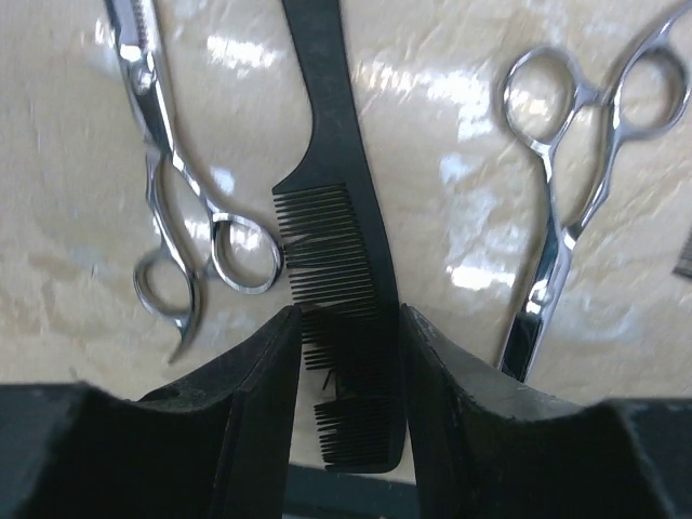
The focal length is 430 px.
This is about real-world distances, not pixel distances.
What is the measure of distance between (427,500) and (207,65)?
139 mm

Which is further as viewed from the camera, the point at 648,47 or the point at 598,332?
the point at 598,332

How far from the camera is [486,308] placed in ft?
0.49

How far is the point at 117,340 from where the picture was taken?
0.531 ft

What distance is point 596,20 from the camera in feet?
0.41

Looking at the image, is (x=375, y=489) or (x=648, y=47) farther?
(x=375, y=489)

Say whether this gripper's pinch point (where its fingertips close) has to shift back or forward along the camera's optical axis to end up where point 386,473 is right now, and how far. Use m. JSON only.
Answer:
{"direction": "forward", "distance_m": 0.019}

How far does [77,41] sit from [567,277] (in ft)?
0.58

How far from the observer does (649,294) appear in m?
0.14

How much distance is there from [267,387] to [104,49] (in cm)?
12.2

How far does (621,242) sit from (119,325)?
18.1cm

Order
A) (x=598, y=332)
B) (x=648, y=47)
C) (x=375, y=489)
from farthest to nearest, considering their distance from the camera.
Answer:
(x=375, y=489), (x=598, y=332), (x=648, y=47)

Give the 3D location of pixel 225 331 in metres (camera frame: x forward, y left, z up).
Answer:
(0.158, 0.048, -0.024)

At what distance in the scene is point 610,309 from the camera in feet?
0.48

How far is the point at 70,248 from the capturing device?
0.502 ft

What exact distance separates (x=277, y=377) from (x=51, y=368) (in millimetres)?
122

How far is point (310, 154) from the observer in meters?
0.14

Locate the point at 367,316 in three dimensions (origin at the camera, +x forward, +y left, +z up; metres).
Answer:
(0.150, -0.004, -0.018)

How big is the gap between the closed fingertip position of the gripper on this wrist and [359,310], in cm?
0.4

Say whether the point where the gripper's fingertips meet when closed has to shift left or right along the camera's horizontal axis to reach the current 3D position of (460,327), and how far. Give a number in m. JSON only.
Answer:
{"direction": "right", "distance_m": 0.039}

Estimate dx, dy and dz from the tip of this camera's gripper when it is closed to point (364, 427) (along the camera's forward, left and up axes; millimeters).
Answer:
(11, -5, -43)

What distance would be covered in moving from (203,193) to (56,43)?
6.5 centimetres

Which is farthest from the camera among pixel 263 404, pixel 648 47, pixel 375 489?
pixel 375 489

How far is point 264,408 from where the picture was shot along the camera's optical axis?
8.8cm

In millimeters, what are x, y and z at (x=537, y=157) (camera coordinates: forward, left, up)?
(134, -58, 35)

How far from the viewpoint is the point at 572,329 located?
14.9 cm

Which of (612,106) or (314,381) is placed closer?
(612,106)
